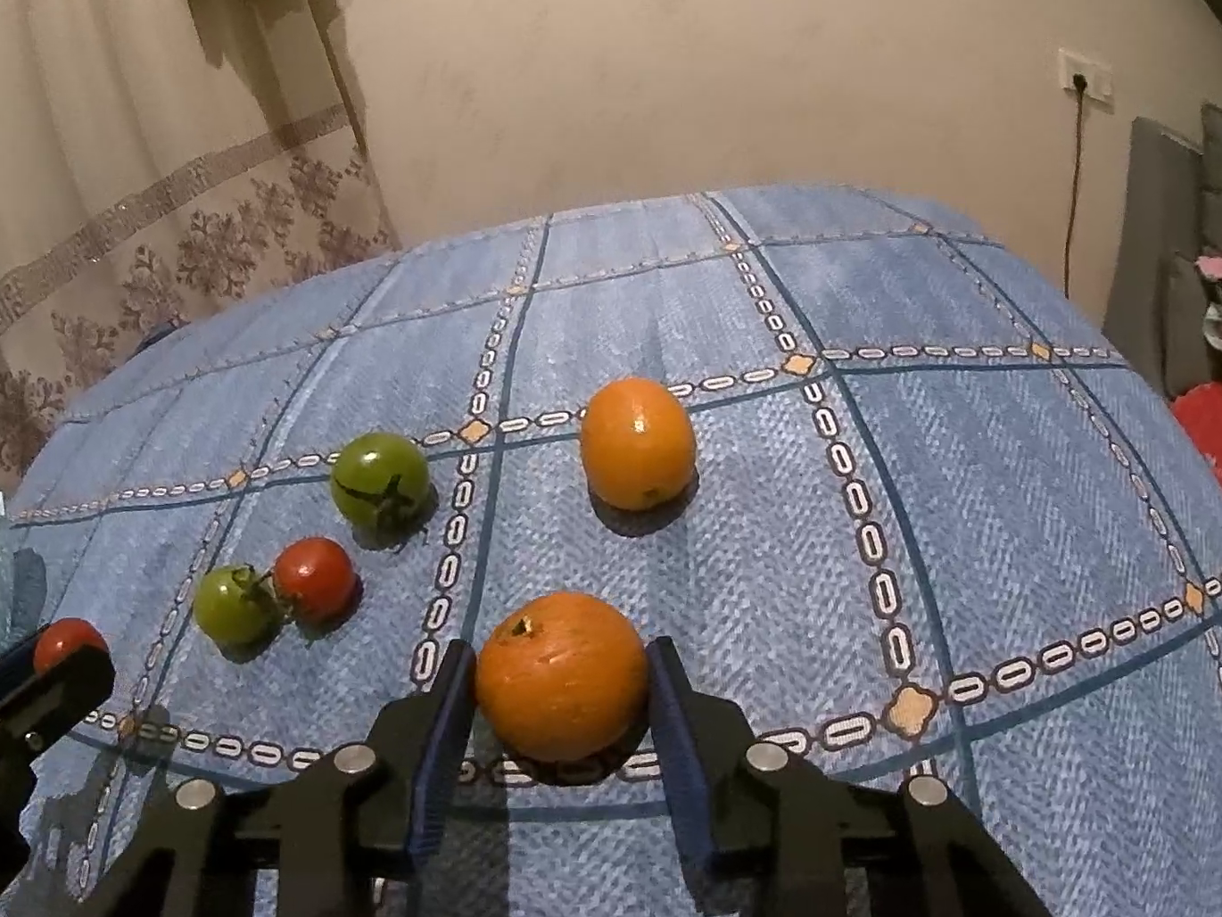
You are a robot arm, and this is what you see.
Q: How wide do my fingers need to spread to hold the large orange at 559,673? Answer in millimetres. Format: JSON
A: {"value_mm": 37}
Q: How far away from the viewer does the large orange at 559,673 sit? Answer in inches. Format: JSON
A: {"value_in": 4.1}
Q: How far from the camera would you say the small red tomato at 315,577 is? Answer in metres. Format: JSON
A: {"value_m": 0.153}
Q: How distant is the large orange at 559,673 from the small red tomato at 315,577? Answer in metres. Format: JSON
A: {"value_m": 0.089}
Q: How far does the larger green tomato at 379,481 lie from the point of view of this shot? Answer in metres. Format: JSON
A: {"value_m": 0.168}
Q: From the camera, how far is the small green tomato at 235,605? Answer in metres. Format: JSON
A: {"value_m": 0.151}
